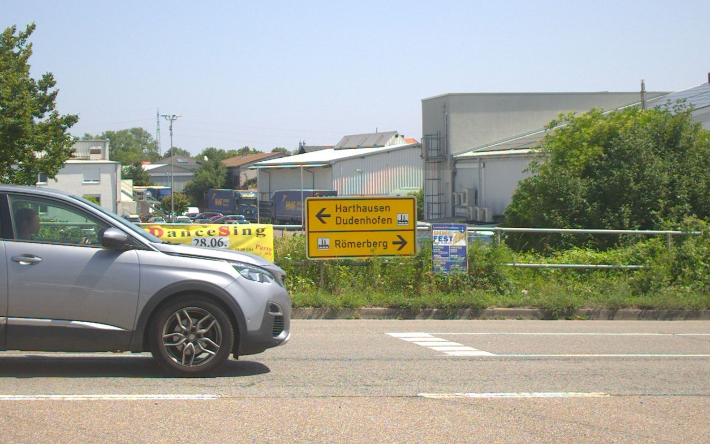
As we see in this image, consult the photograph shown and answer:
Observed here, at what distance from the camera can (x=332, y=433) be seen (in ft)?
32.8

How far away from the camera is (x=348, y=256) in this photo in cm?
2501

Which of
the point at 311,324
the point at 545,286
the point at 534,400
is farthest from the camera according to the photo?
the point at 545,286

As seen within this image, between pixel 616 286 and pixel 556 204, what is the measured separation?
39.5ft

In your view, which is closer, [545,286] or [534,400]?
[534,400]

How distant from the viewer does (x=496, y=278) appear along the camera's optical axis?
22642 mm

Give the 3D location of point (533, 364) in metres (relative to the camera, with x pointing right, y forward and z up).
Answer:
(1.72, 14.80, -1.36)

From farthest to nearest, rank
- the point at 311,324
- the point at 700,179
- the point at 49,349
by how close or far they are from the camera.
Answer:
the point at 700,179, the point at 311,324, the point at 49,349

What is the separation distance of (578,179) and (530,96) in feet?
134

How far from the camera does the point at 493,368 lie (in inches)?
559

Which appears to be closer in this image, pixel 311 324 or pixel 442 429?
pixel 442 429

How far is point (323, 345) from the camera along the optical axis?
1647cm

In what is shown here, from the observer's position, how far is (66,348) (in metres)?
12.5

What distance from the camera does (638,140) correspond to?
37886 millimetres

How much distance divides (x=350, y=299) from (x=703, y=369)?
8.23 meters

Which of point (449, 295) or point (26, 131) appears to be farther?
point (26, 131)

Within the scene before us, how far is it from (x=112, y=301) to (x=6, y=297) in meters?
0.86

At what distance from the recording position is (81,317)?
41.4ft

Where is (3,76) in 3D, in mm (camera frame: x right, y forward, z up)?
(-6095, 26526, 2513)

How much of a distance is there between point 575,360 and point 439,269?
10.1m

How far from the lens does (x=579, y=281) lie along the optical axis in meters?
25.4

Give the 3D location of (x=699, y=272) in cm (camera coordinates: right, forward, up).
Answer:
(575, 2576, -84)

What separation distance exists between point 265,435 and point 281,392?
2.20 metres
